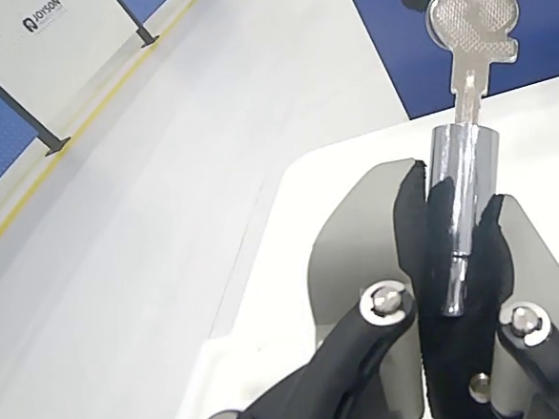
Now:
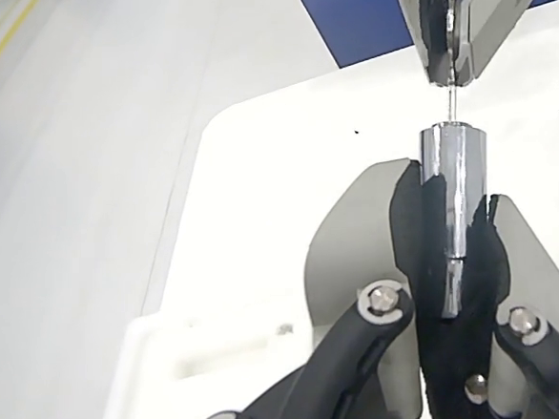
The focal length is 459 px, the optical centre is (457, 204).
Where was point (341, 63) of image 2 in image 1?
[411, 115]
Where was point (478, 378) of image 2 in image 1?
moved
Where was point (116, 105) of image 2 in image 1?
[204, 153]
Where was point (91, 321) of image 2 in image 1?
[159, 351]
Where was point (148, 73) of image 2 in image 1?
[234, 126]
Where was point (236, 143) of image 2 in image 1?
[312, 185]
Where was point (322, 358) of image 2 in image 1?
on the gripper
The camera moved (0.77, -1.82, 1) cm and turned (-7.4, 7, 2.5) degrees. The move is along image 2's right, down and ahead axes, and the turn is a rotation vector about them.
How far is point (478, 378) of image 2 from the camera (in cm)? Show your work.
Same point in image 1: it moved, so can't triangulate
Estimated depth ≈ 10.8 cm
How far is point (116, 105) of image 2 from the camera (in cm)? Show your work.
Same point in image 1: (204, 153)
Lens distortion: too large to triangulate
Estimated depth ≈ 193.1 cm
